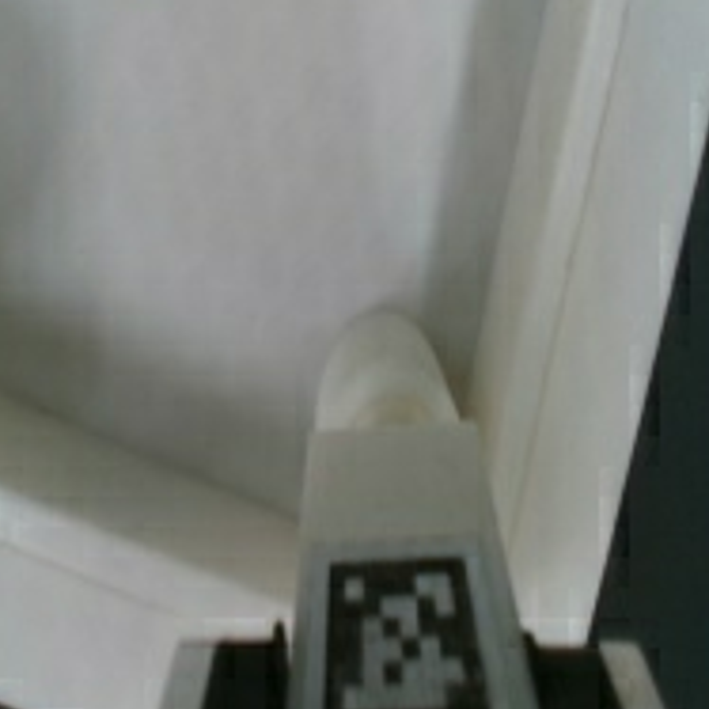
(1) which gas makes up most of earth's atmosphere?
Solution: nitrogen
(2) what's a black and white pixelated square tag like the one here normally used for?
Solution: letting a camera track position
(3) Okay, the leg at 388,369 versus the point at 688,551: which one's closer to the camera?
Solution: The leg at 388,369 is the nearer one.
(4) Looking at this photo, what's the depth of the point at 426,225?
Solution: The point at 426,225 sits about 14.1 cm away.
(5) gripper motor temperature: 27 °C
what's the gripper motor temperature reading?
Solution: the gripper motor is at 27 °c.
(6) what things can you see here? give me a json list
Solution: ["white panel with raised edges", "white block with a rounded end", "black and white square marker", "gripper fingers", "dark surface"]
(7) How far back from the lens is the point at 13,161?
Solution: About 13.4 cm.
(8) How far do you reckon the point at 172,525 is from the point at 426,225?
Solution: roughly 6.9 cm
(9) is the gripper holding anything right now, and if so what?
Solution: it's holding a white block with a rounded end and a patterned marker on it.
